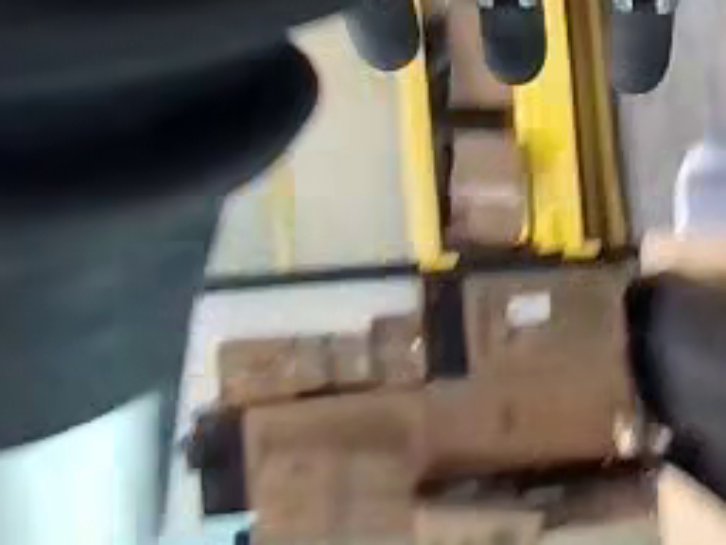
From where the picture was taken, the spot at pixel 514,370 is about 2.26 m away.
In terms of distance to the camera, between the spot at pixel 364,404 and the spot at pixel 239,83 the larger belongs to the spot at pixel 364,404.
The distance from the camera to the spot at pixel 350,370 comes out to 2.36 m.
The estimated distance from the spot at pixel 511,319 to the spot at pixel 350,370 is 0.43 m.
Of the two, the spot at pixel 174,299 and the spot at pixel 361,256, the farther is the spot at pixel 361,256.
